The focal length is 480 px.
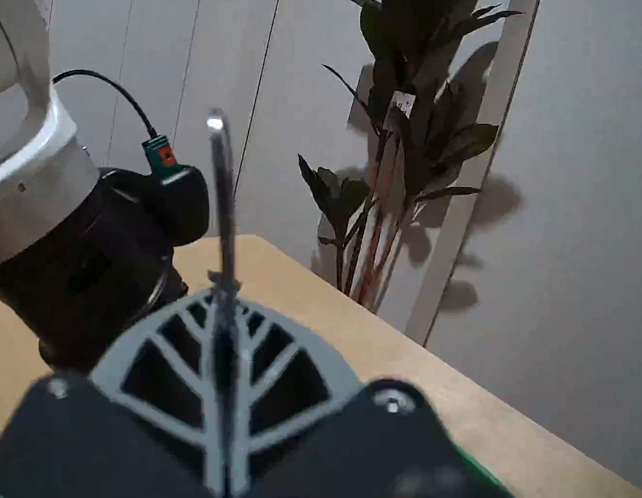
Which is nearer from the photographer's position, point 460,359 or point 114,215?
point 114,215

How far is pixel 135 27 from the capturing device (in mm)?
2189

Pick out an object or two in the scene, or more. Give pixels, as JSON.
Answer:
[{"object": "spoon handle", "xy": [222, 187]}]

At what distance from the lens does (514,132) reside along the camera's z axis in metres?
1.615

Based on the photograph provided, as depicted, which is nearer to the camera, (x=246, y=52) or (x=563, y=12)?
(x=563, y=12)

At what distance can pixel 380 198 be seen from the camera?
166.5 cm

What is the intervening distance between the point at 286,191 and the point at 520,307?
1.166 metres

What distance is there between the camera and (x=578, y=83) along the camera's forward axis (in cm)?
145.9

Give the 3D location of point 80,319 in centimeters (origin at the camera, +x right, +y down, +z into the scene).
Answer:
(-10.3, 3.4, 19.7)

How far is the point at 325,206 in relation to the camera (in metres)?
1.595

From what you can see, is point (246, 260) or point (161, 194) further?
point (246, 260)

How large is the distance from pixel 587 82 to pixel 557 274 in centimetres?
59.7

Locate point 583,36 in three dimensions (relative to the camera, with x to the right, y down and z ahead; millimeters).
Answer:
(833, -630, 1425)

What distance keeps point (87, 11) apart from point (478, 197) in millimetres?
1940

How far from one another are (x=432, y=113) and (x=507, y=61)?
30.0cm

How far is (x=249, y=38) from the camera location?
2.251 meters

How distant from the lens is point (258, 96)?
2427mm

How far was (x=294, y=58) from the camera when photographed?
2227 millimetres
